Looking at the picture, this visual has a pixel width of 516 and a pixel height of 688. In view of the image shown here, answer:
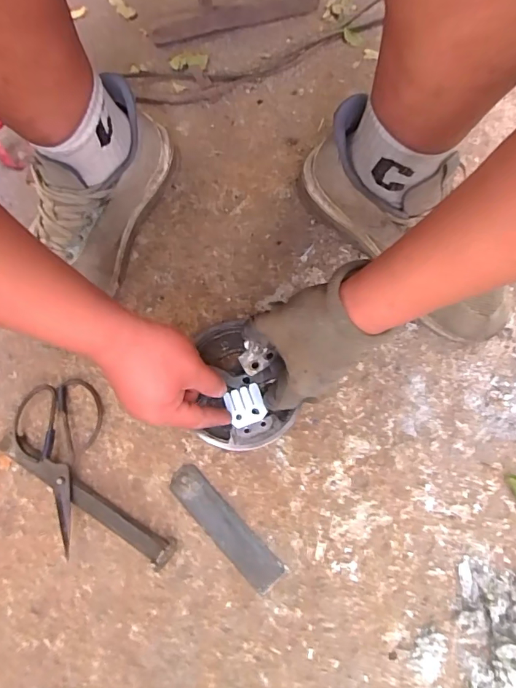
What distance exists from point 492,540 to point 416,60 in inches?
18.13

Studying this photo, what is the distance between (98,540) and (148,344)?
0.809 feet

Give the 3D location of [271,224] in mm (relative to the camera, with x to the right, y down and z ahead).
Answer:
(18, -156, 583)

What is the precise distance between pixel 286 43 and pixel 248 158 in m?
0.21

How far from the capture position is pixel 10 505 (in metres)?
0.50

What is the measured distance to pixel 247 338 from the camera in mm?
450

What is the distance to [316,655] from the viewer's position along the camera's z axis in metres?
0.45

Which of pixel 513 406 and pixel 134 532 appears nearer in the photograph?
pixel 134 532

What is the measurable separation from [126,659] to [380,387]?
392 millimetres

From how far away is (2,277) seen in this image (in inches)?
11.54

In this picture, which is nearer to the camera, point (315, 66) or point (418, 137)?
point (418, 137)

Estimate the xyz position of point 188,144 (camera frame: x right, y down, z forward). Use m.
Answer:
(-0.097, -0.279, 0.622)

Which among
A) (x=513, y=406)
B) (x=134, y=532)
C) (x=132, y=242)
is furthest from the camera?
(x=132, y=242)

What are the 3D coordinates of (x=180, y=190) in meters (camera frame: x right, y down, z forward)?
(-0.105, -0.206, 0.600)

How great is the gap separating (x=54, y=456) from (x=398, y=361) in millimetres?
408

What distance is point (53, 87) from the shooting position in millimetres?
356

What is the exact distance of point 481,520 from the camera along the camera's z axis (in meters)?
0.48

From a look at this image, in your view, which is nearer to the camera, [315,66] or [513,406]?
[513,406]

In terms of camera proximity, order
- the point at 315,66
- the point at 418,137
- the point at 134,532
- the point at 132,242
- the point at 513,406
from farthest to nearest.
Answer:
the point at 315,66
the point at 132,242
the point at 513,406
the point at 134,532
the point at 418,137

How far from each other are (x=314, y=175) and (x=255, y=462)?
1.127 feet

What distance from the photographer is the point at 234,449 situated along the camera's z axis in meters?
0.49

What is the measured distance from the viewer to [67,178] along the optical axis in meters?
0.45

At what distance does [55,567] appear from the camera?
477 millimetres
